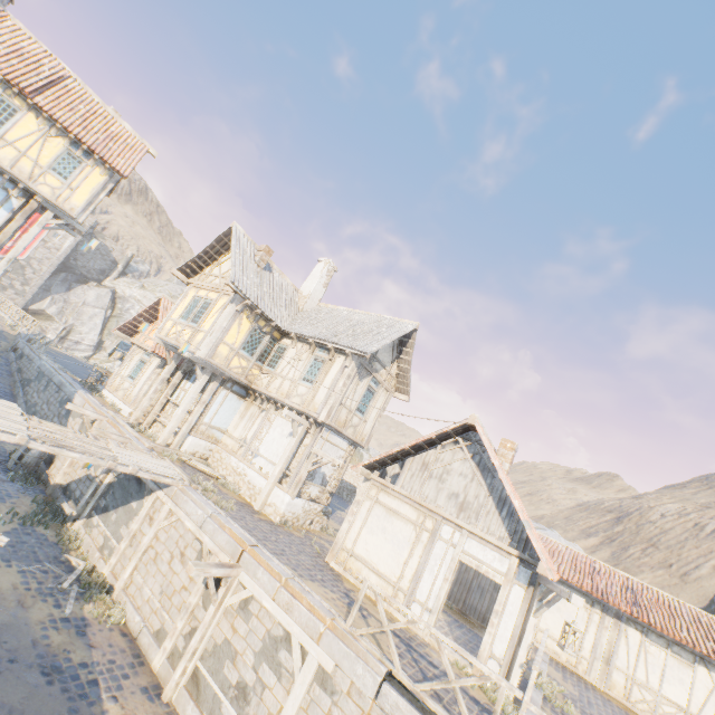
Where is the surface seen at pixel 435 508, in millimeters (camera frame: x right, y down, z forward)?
(2350, 4582, 10820)

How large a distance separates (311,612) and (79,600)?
6.76 meters

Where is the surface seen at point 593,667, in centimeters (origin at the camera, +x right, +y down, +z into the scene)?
(943, 1237, 1427)

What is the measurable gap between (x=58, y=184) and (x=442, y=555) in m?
21.5

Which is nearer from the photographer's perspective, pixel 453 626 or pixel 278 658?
pixel 278 658

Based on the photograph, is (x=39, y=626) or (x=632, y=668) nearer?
(x=39, y=626)

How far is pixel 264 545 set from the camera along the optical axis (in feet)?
33.3

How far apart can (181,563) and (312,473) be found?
18.6 feet

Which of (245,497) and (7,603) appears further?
(245,497)

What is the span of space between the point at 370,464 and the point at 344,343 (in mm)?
5184

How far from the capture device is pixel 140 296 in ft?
169

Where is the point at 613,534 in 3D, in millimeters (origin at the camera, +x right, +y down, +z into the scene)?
(39871, 27536, 55594)

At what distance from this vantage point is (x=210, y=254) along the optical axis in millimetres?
16812

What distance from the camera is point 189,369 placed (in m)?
17.2

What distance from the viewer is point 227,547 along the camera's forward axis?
9.30 metres

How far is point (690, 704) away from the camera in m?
12.8

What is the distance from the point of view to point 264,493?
13594 mm

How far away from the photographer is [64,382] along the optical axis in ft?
59.4

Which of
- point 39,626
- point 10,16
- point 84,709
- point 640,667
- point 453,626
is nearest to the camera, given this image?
point 84,709

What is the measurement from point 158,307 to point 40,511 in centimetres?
1110

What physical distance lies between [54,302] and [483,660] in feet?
184

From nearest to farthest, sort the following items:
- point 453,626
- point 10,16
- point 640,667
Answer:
point 453,626 → point 640,667 → point 10,16

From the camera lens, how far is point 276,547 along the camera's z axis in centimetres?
1050
